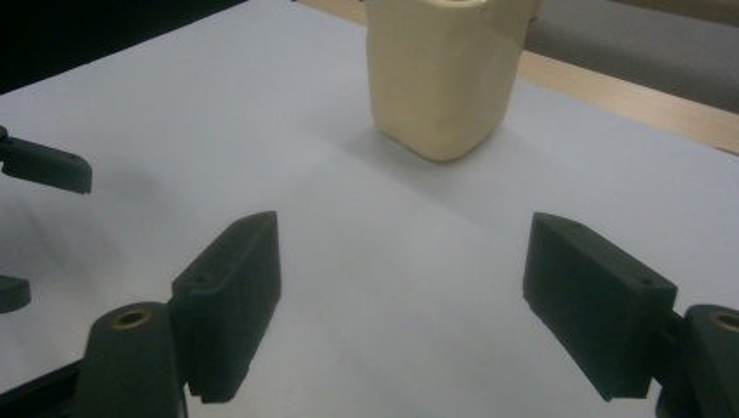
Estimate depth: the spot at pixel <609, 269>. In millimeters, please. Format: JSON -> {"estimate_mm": 71}
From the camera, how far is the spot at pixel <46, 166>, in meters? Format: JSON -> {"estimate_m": 0.208}
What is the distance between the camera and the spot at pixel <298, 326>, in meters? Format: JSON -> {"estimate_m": 0.201}
